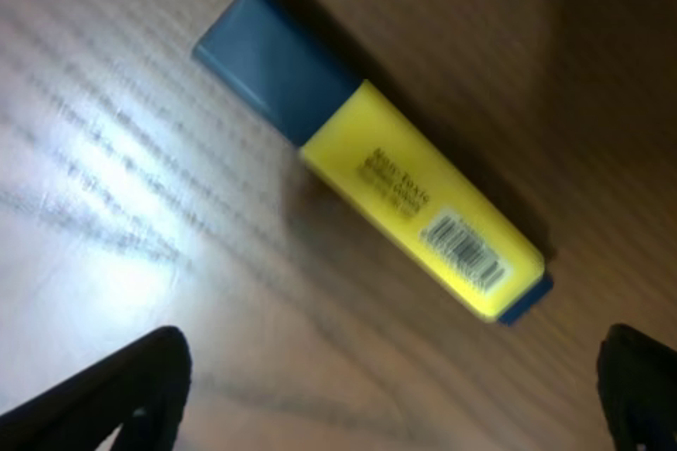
How wide should I open the fingers to get around the blue cap near <268, 58>?

0.02 m

How long is it, the blue cap near <268, 58>?

0.03 m

Does the yellow marker stretch wider than 0.06 m?
A. Yes B. No

B. No

What is the distance between the camera and the yellow marker?
A. 0.06 m B. 0.12 m C. 0.04 m D. 0.20 m

B. 0.12 m

Estimate the camera's range to the blue cap near <268, 58>.
A. 0.11 m B. 0.06 m C. 0.04 m

A. 0.11 m

Judging from the image, how far is the yellow marker near <368, 152> from the blue cap near <268, 58>?
A. 0.03 m B. 0.02 m

A. 0.03 m

how long the yellow marker is?
A. 0.11 m B. 0.22 m

A. 0.11 m

